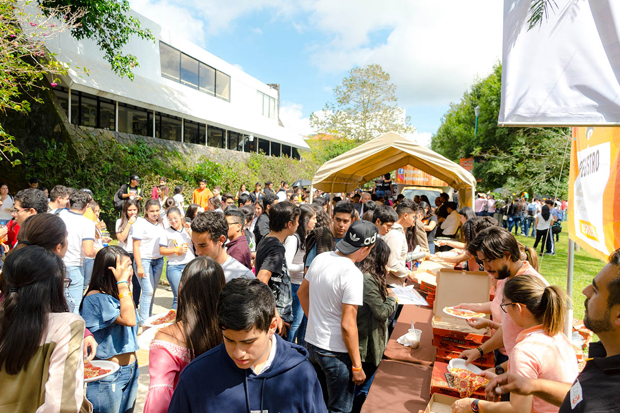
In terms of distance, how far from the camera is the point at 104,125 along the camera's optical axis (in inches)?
581

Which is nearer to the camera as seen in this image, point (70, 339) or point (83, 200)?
point (70, 339)

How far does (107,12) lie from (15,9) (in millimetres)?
4474

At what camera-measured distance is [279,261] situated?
11.5 ft

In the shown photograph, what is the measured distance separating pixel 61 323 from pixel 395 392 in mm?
2160

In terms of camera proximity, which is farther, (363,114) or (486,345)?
(363,114)

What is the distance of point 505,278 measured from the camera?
295 centimetres

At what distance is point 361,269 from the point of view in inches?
126

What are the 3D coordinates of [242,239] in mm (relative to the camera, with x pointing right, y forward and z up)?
(-777, 4332, -384)

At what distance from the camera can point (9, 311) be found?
1808mm

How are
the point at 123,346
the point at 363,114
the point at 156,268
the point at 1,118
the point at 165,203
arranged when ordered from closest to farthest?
the point at 123,346 → the point at 156,268 → the point at 165,203 → the point at 1,118 → the point at 363,114

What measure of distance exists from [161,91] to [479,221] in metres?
15.7

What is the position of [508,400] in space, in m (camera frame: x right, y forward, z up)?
(1.25, 2.38, -1.23)

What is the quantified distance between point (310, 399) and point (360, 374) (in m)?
1.43

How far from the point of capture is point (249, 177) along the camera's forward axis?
21188 millimetres

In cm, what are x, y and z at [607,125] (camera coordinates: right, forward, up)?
(137, 173, 37)

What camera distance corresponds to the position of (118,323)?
260 centimetres

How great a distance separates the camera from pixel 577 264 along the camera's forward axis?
11.4 meters

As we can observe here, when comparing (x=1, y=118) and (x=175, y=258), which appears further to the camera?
(x=1, y=118)

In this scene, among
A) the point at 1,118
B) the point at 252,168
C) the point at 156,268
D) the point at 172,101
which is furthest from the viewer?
the point at 252,168

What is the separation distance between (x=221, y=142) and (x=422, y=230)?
1746cm

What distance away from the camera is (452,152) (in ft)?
135

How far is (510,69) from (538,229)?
12819 millimetres
